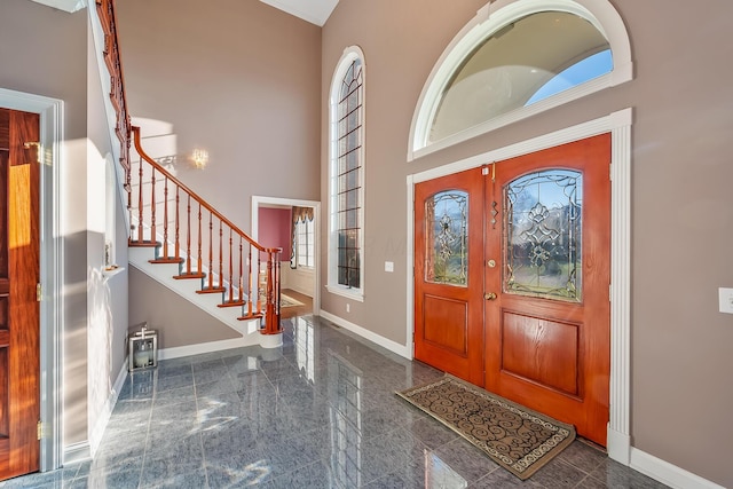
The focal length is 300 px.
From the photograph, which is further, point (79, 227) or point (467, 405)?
point (467, 405)

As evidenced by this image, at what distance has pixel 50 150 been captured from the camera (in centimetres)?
175

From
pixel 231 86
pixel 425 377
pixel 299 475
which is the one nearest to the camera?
pixel 299 475

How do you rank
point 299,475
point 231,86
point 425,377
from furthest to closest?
1. point 231,86
2. point 425,377
3. point 299,475

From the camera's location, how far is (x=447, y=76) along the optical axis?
333 centimetres

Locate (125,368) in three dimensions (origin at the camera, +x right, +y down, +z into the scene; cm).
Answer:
(-251, 129, 315)

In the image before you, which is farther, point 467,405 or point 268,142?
point 268,142

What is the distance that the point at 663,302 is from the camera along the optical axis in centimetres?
176

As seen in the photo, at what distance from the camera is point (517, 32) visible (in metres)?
2.78

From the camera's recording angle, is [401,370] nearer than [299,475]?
No

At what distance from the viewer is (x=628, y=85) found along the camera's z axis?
189cm

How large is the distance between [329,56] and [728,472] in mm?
6411

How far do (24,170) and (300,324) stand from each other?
3.84m

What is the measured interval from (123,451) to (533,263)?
3208 mm

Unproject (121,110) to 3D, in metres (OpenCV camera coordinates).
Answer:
(-2.29, -1.26, 2.83)

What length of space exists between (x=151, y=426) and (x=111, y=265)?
4.40ft

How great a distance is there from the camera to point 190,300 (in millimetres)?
3660

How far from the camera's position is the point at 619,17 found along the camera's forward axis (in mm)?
1935

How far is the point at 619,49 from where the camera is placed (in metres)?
1.92

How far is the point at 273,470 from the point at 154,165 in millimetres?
3277

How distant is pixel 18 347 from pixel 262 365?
203 cm

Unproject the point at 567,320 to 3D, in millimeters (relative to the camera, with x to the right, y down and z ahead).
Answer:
(1470, 553, 2207)

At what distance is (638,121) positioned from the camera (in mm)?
1844
